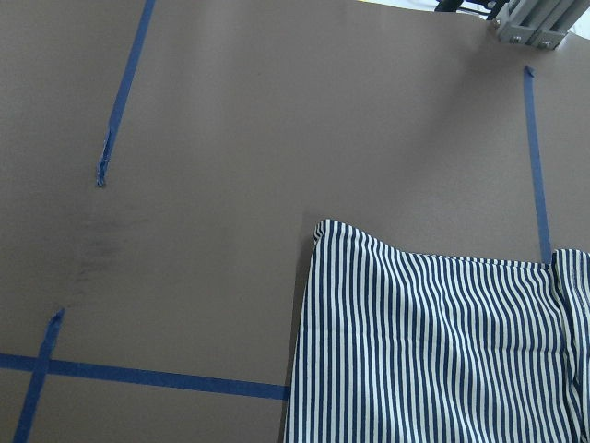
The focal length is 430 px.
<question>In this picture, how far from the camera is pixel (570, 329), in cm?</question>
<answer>approximately 35.0 cm</answer>
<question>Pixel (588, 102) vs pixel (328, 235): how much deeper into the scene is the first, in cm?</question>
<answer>approximately 9.0 cm</answer>
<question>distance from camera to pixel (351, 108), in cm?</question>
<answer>approximately 41.4 cm</answer>
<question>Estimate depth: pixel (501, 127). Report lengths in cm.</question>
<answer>approximately 42.5 cm</answer>
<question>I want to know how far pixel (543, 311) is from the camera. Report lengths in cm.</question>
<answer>approximately 35.4 cm</answer>
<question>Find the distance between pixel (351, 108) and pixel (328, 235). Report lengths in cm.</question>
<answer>approximately 13.6 cm</answer>
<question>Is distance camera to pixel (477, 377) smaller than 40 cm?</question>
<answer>yes</answer>
